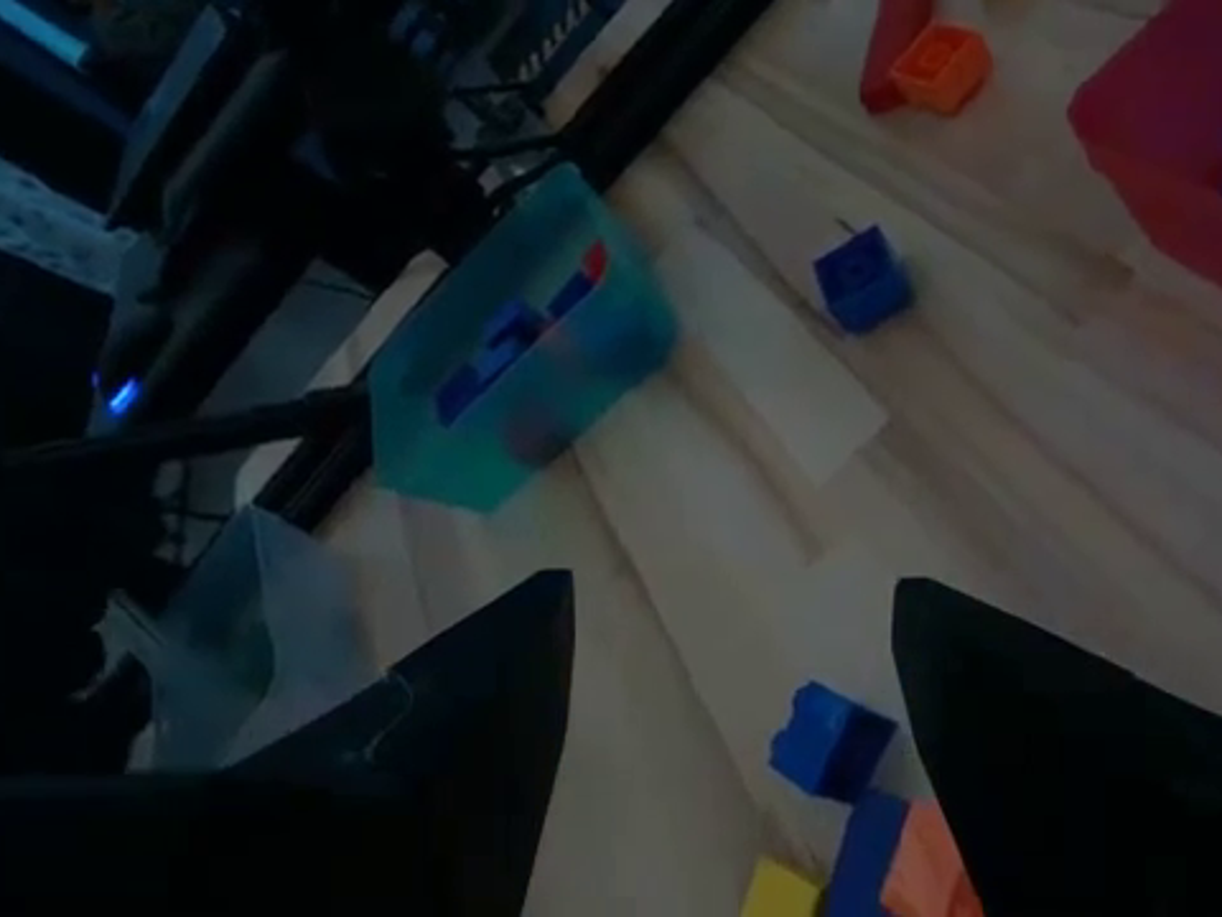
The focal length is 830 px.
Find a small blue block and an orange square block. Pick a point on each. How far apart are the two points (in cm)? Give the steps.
Small blue block: pixel (864, 278), depth ≈ 35.1 cm
Orange square block: pixel (943, 67), depth ≈ 37.7 cm
Gap across the image ≈ 11.2 cm
Depth gap = 37.7 − 35.1 = 2.6 cm
Total distance = √(gap across the image² + depth gap²) = √(11.2² + 2.6²) = 11.5 cm
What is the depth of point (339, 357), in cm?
73.4
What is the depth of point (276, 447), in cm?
73.2
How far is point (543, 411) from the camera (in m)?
0.449
